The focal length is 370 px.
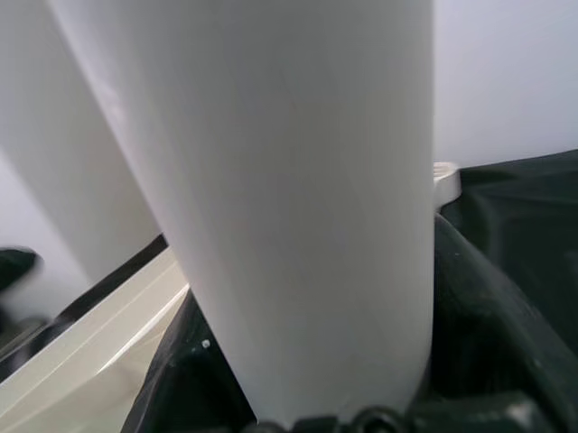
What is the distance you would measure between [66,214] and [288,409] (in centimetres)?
89.2

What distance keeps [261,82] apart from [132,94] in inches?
0.70

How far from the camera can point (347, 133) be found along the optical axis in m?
0.05

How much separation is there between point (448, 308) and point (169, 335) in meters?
0.05

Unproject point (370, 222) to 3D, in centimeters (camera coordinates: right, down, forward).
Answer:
(1.3, 0.2, 5.7)

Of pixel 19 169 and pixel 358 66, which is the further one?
pixel 19 169

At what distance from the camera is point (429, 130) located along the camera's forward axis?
61 millimetres

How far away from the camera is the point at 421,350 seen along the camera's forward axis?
6.1cm

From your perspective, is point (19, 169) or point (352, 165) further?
point (19, 169)

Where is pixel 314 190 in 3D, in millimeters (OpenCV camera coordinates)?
(4, -3, 52)

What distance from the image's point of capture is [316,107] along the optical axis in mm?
47

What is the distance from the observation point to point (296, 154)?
0.161 ft

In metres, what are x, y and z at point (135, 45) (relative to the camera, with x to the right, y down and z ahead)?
(-0.019, -0.020, 0.045)

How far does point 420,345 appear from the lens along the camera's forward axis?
0.06m

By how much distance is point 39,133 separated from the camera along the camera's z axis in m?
0.78

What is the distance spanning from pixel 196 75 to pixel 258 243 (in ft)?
0.08

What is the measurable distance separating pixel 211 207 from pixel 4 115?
92.3 centimetres

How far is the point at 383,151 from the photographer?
0.05m

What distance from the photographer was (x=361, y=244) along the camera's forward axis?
57mm

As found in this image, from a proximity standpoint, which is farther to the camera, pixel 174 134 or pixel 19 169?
pixel 19 169

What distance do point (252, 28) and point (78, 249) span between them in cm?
88.0
